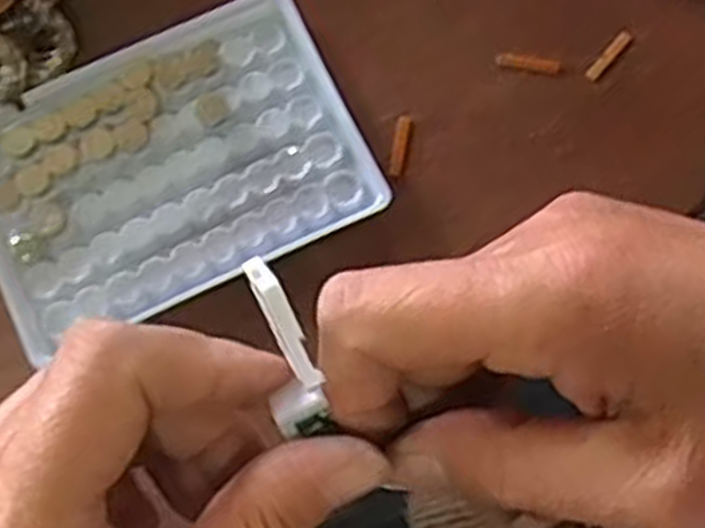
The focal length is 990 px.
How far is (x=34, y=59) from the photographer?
0.35 meters

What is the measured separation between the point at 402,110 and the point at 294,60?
4.2 centimetres

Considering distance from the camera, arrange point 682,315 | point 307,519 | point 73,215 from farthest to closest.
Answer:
point 73,215, point 307,519, point 682,315

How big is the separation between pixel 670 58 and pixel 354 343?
204 mm

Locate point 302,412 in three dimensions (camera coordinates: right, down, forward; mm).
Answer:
(-11, 33, 218)

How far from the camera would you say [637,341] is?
185 millimetres

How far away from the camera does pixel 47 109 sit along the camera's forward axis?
1.148 ft

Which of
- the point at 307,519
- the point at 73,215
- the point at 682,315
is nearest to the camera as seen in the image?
the point at 682,315

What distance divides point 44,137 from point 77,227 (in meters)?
0.03

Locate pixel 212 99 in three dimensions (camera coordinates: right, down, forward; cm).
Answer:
(-4.8, -5.6, 35.0)

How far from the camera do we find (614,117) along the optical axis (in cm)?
34.4

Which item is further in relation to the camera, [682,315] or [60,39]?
[60,39]

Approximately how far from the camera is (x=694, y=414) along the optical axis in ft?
0.61

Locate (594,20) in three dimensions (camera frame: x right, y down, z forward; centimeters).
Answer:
(8.6, -8.6, 35.2)

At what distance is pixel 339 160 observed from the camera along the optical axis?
1.121 feet

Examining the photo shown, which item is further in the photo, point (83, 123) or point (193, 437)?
point (83, 123)

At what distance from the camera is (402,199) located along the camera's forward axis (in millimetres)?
340

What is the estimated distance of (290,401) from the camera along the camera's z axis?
8.56 inches

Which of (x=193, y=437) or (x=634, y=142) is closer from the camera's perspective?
(x=193, y=437)

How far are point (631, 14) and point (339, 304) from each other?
203 millimetres

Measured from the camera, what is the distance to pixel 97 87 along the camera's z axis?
0.35 m

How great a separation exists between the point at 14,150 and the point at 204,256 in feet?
0.25

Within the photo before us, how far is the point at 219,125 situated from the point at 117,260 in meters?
0.06
